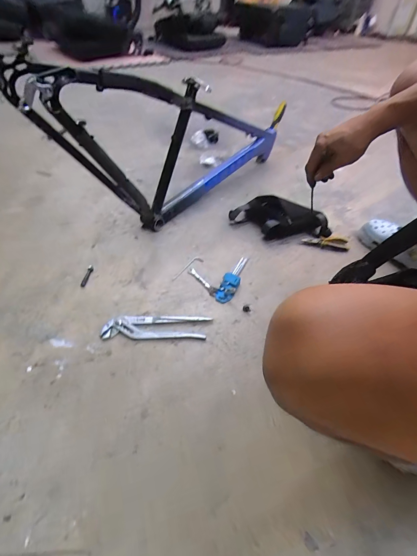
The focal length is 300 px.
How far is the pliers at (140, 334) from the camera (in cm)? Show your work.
Edge pixels: (99, 334), (205, 335)
Actual size across the line of sight: about 23.9 cm
Apparent size = sqrt((205 - 99)^2 + (335 - 334)^2) = 106 px
Distance from the camera = focal length * actual size / apparent size = 300 * 23.9 / 106 = 67.6 cm
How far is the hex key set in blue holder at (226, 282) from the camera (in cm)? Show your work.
Edge pixels: (188, 271), (242, 271)
Actual size across the line of sight: about 14.2 cm
Apparent size = 242 - 188 = 54 px
Distance from the camera = focal length * actual size / apparent size = 300 * 14.2 / 54 = 78.9 cm
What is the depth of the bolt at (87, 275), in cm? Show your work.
Edge pixels: (92, 265), (82, 288)
Actual size across the line of sight: about 6.5 cm
Apparent size = sqrt((92 - 82)^2 + (288 - 265)^2) = 25 px
Distance from the camera = focal length * actual size / apparent size = 300 * 6.5 / 25 = 78.0 cm
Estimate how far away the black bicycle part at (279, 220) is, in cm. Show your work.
Edge pixels: (229, 220), (324, 215)
Actual size across the line of sight: about 30.2 cm
Apparent size = sqrt((324 - 229)^2 + (220 - 215)^2) = 95 px
Distance from the camera = focal length * actual size / apparent size = 300 * 30.2 / 95 = 95.4 cm
